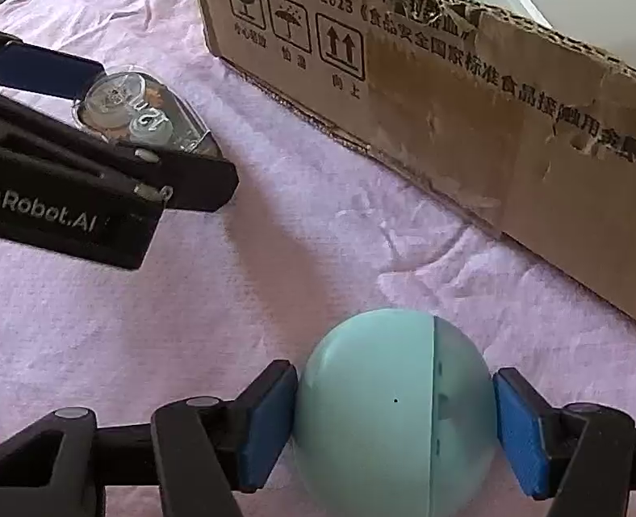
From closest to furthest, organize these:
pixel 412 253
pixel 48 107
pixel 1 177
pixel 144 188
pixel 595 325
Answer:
pixel 1 177 → pixel 144 188 → pixel 595 325 → pixel 412 253 → pixel 48 107

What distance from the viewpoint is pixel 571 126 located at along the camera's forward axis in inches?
5.27

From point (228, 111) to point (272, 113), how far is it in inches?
0.72

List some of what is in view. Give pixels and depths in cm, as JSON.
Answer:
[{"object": "pale blue ball", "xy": [396, 419], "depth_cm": 11.9}, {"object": "white container", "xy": [609, 16], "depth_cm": 16.4}, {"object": "box", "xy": [577, 152], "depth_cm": 13.7}]

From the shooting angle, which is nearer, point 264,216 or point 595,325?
point 595,325

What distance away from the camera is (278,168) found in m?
0.21

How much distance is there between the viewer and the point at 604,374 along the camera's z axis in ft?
0.53

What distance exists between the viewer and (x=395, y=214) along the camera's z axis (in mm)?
198

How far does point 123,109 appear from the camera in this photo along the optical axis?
0.739ft

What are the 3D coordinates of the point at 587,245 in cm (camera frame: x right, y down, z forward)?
(7.5, -0.3, 15.6)

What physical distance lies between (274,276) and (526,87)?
96mm

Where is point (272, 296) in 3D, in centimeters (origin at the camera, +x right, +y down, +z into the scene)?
(-1.4, 1.2, 18.7)

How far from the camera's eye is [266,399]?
11.4 centimetres

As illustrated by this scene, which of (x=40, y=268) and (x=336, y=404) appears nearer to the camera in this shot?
(x=336, y=404)

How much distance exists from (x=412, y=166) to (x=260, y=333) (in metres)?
0.07

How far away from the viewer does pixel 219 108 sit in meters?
0.23

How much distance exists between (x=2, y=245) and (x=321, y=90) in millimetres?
133

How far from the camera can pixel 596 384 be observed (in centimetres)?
15.9
